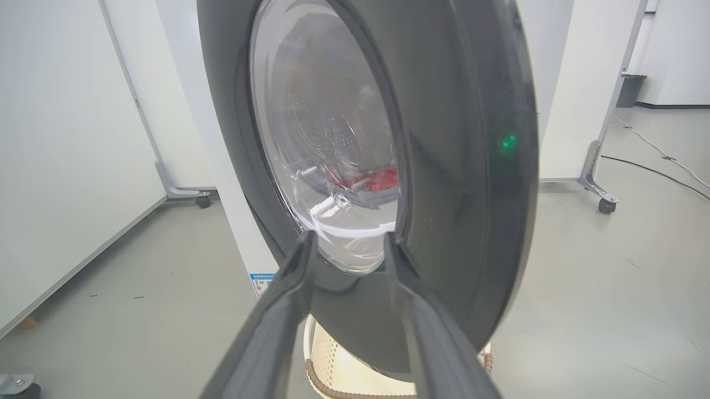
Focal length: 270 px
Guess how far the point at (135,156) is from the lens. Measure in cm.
106.1 cm.
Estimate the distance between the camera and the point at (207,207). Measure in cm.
125.2 cm.
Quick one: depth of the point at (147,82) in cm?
101.6 cm.
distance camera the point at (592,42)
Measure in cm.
83.5 cm.
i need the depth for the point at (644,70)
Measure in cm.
221.5 cm.
